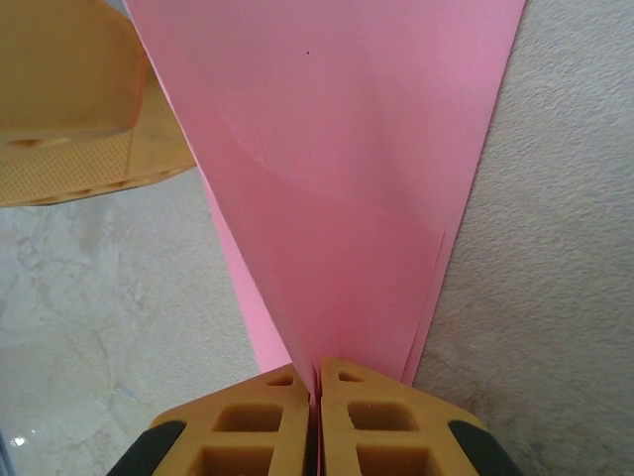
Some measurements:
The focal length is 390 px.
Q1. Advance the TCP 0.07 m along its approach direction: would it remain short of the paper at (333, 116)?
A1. nope

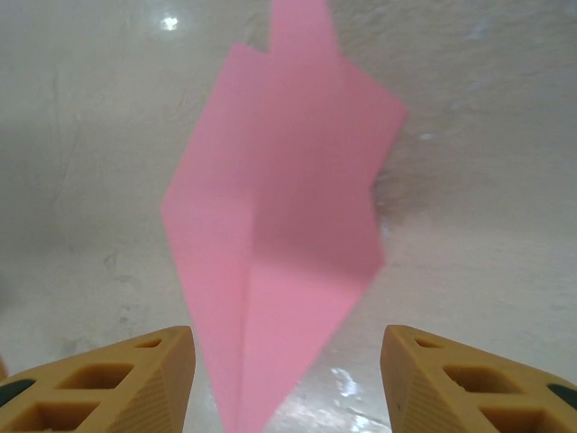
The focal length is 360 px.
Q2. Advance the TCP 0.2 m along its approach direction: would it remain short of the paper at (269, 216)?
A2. nope

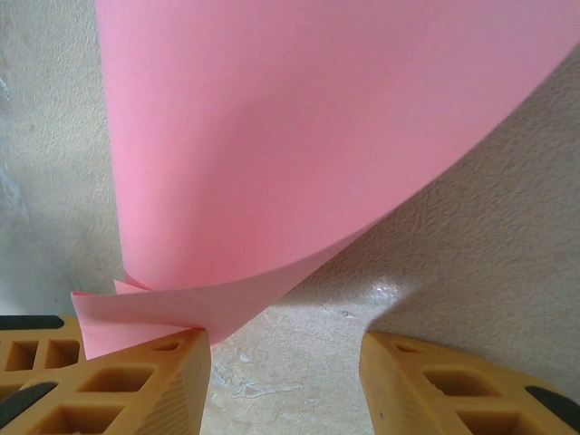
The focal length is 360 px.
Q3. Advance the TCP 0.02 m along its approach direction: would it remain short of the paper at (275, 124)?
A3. nope

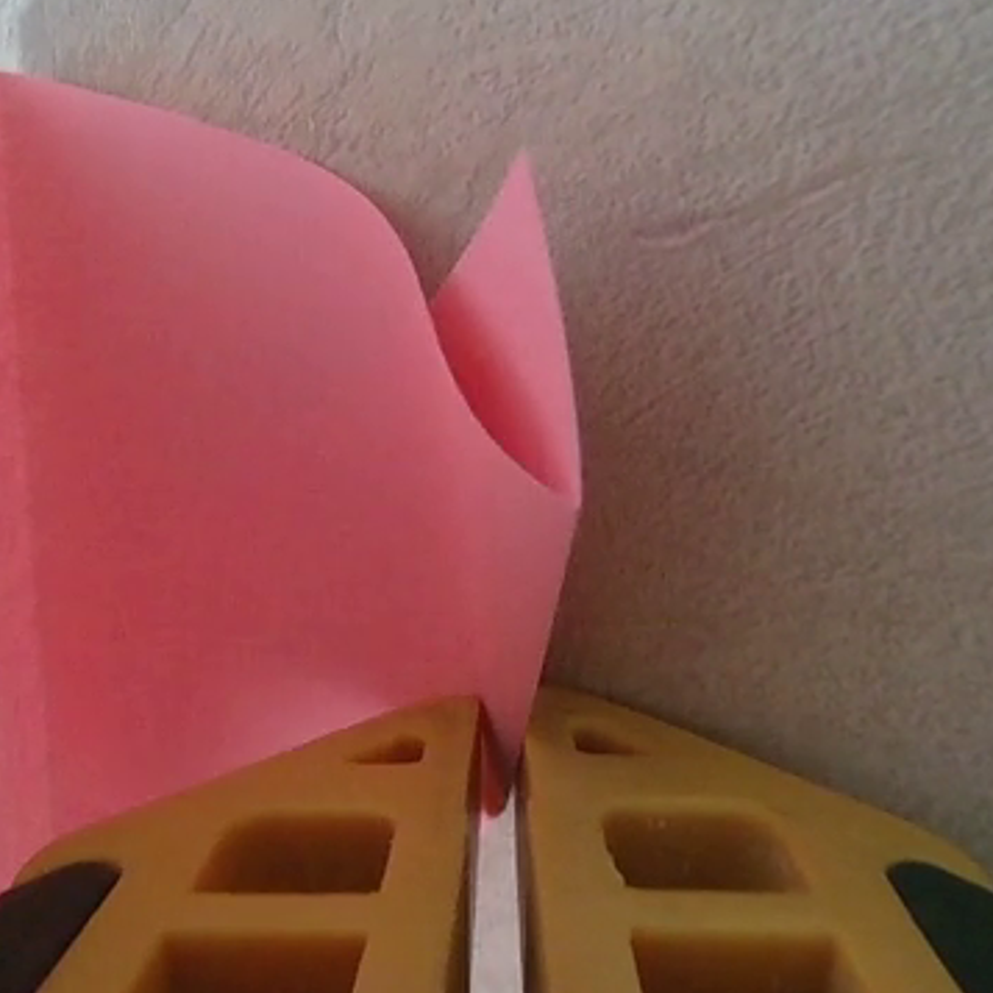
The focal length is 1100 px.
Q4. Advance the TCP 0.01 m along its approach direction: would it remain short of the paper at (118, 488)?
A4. yep

